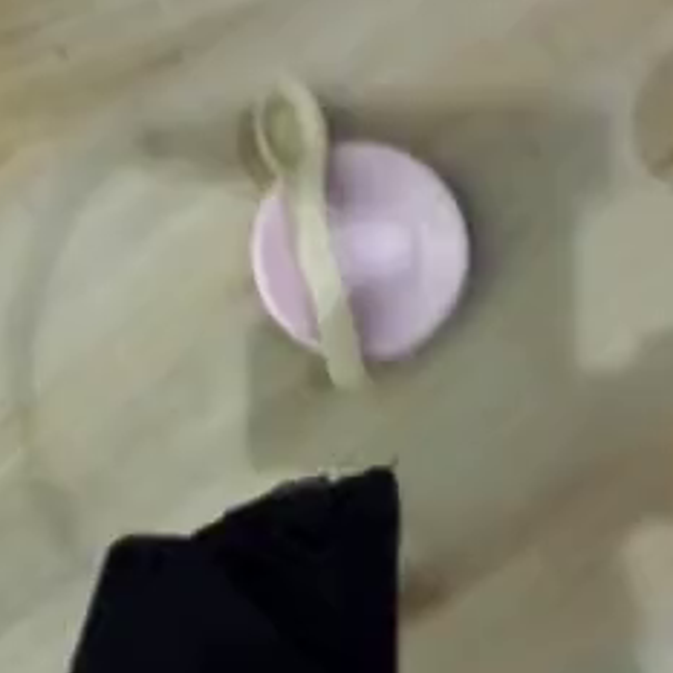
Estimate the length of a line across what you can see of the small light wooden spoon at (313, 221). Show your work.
Real size ≈ 11.2 cm
Opposite edges: (279, 85), (354, 385)
Size in pixels = √((354 − 279)² + (385 − 85)²) = 309 px
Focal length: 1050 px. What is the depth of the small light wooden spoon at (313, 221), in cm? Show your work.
Depth = focal length × real size ÷ size in pixels = 1050 × 11.2 ÷ 309 = 38.1 cm
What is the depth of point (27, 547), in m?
0.408
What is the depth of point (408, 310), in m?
0.394
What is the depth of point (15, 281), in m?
0.395
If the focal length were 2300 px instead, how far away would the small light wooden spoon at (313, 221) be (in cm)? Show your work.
Depth = focal length × real size ÷ size in pixels = 2300 × 11.2 ÷ 309 = 83.4 cm
